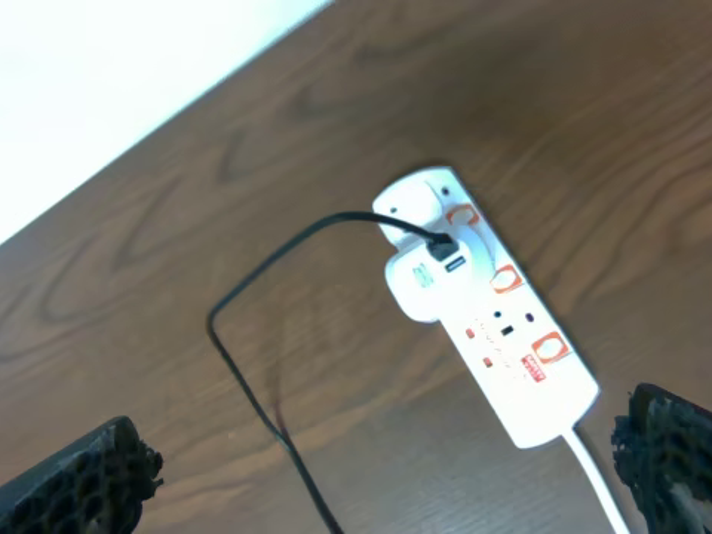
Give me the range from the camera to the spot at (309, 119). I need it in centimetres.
Relative to the camera, the spot at (309, 119) sits at a depth of 43.5 centimetres.
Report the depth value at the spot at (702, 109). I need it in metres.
From where the picture was taken, the spot at (702, 109) is about 0.332 metres away.
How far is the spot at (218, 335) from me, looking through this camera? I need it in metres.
Seen from the camera, the spot at (218, 335) lies at a depth of 0.422 metres.
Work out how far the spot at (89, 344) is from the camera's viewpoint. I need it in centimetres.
The spot at (89, 344) has a depth from the camera of 46.6 centimetres.
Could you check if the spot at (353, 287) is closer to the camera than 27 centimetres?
nope
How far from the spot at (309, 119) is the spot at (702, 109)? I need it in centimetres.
Taking depth into account, the spot at (702, 109) and the spot at (309, 119) are 30.6 centimetres apart.
